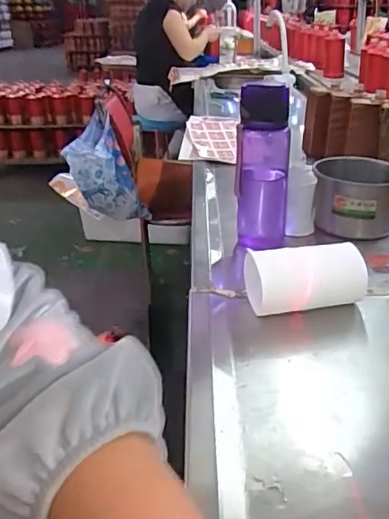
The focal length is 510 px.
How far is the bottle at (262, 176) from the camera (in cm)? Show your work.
Edge pixels: (265, 83), (259, 250)
Actual size ≈ 23.5 cm
Size in the image = √((265 - 259)² + (250 - 83)²) = 167 px
Distance = focal length × actual size / size in the image = 510 × 23.5 / 167 = 71.8 cm
